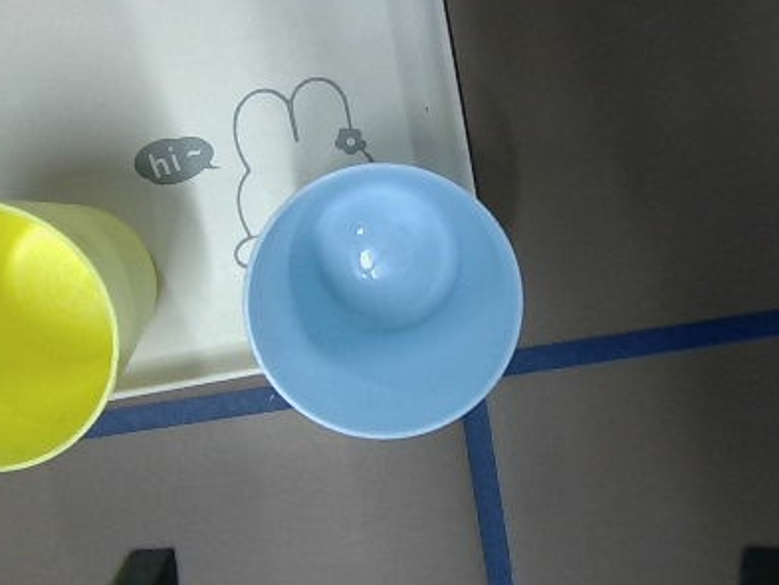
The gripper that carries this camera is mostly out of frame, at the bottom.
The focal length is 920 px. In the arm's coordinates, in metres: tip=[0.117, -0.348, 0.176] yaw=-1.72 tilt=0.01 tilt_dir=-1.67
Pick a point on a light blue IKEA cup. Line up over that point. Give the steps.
Light blue IKEA cup: pixel (383, 284)
Spot straight below the gripper: (438, 398)
Gap right in the image ≈ -0.016 m
Gap up in the image ≈ 0.021 m
Image right, in the arm's axes = (cos(yaw), sin(yaw)) = (cos(-1.72), sin(-1.72)) = (-0.149, -0.989)
Image up, in the arm's axes = (-sin(yaw), cos(yaw)) = (0.989, -0.149)
Move = gap right × image right + gap up × image up = -0.016 × (-0.149, -0.989) + 0.021 × (0.989, -0.149) = (0.023, 0.013) m
New position = tip + move = (0.117, -0.348) + (0.023, 0.013) = (0.140, -0.335) m
Length of the move = √(0.023² + 0.013²) = 0.026 m
Already lined up (within 0.02 m)? 0.026 ≥ 0.02, so no
